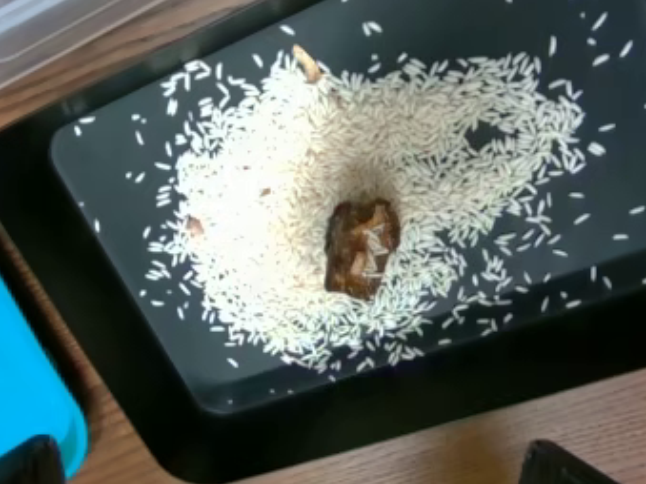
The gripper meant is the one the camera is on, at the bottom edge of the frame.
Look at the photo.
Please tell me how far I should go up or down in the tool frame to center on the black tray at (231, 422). The up/down offset of the black tray at (231, 422) from the tool axis, in the gripper frame, is 147 mm down.
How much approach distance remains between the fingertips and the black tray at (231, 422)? Moving straight along its axis, the tool tip reaches the level of the black tray at (231, 422) after 183 mm.
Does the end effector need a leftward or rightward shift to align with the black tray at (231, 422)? For alignment with the black tray at (231, 422), the direction of travel is left.
